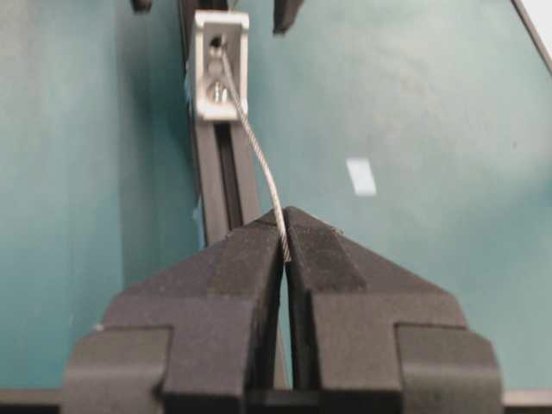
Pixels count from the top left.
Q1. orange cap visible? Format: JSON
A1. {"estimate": false}

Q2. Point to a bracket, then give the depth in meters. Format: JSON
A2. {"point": [220, 65], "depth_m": 0.206}

